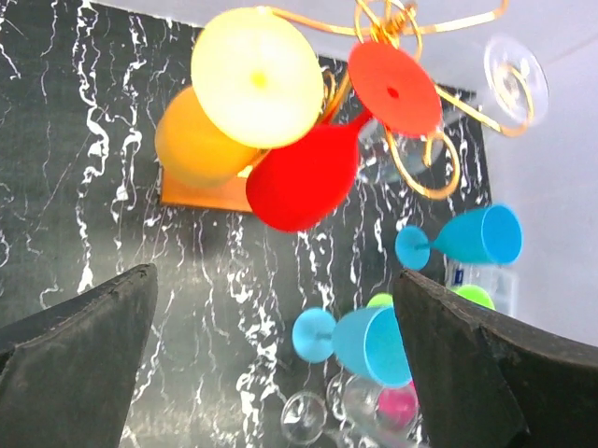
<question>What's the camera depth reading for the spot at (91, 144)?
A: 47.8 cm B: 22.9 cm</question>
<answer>A</answer>
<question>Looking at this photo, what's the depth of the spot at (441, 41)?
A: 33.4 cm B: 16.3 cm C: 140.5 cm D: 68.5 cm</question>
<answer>D</answer>
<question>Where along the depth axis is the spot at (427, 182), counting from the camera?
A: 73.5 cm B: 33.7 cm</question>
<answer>A</answer>
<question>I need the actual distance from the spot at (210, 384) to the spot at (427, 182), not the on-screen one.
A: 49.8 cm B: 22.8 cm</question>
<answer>A</answer>
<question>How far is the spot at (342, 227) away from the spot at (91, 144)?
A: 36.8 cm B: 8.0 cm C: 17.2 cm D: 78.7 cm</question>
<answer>A</answer>
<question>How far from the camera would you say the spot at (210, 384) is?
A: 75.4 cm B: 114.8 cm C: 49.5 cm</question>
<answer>C</answer>
